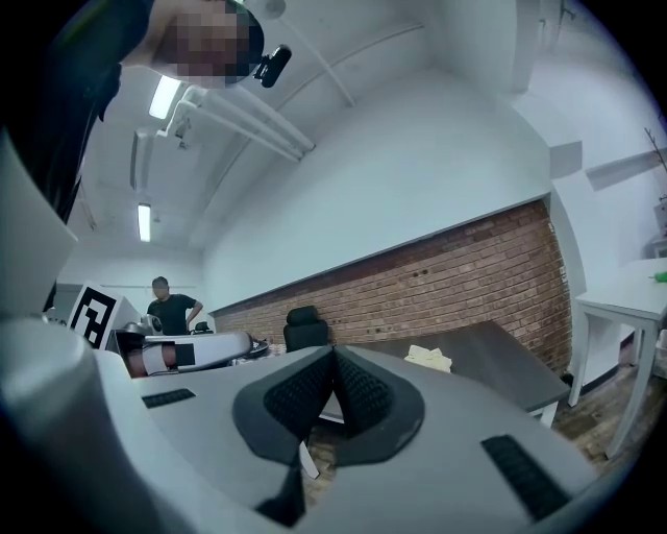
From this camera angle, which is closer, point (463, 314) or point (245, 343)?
point (245, 343)

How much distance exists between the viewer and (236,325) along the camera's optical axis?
2.471 meters

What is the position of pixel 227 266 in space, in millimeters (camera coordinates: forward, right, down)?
(2395, -1798, -56)

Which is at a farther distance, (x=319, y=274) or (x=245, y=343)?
(x=319, y=274)

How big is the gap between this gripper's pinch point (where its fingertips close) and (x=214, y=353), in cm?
10.9

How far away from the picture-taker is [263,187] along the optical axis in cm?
189.9

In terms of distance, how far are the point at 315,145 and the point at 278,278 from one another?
1.487m

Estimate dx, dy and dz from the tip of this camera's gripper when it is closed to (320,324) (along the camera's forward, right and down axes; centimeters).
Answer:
(124.0, -10.9, 43.2)

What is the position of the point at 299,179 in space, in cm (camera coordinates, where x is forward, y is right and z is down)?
(151.6, -35.8, -94.7)

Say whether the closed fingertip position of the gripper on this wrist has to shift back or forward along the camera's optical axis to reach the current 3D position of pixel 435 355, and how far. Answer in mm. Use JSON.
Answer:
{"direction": "forward", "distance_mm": 410}

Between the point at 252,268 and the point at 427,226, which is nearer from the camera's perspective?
the point at 427,226

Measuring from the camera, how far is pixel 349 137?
121.0cm

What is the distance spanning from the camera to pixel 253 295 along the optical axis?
1881 millimetres

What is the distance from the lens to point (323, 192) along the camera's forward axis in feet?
4.386

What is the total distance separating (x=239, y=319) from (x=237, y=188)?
2133mm

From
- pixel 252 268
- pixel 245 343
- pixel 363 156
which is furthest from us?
pixel 252 268

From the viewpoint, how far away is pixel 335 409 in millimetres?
500

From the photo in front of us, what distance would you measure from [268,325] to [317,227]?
1421 mm

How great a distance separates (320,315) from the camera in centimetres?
146.3

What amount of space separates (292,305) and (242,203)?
1.830 meters

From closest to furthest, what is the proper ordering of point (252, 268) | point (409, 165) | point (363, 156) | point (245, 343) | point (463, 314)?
point (245, 343)
point (463, 314)
point (409, 165)
point (363, 156)
point (252, 268)

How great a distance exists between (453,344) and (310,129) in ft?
7.681

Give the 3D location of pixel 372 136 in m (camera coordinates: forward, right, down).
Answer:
(1.090, 0.330, -1.137)

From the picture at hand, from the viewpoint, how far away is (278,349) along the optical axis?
1.489m

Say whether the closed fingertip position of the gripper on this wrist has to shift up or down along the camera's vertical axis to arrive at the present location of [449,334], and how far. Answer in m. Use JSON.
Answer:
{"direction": "down", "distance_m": 0.356}

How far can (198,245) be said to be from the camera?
10.445 ft

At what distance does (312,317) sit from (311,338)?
7.37 inches
